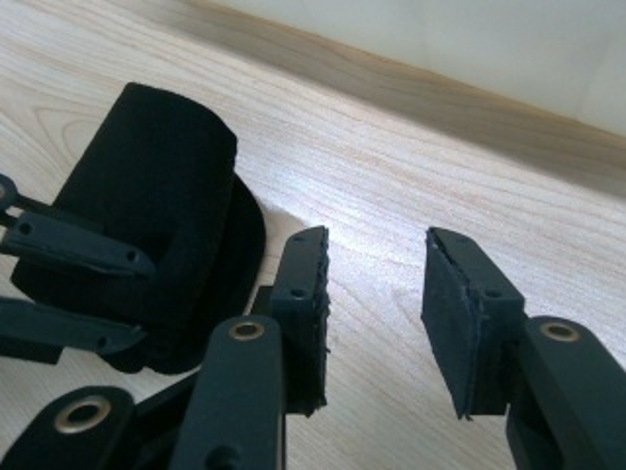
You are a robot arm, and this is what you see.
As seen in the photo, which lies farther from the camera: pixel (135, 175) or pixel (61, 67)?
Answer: pixel (61, 67)
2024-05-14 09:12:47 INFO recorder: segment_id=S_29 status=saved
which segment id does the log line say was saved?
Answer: The saved segment id is S_29.
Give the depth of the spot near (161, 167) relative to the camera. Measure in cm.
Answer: 14.3 centimetres
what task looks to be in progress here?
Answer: It's not clear from one frame, but the gripper is open with nothing between its jaws, and it may be handling or approaching the black object on the left.
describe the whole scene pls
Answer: Dark gripper jaws with padded tips are open over a light wood-grain surface. On the left is a matte black, soft-looking object with a curved side, partly hidden by other dark linkage parts. A plain pale surface runs along the top right.
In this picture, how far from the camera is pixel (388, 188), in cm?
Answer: 16.2 centimetres
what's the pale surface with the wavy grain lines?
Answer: It's a light wood or wood-look surface, probably a tabletop or floor.
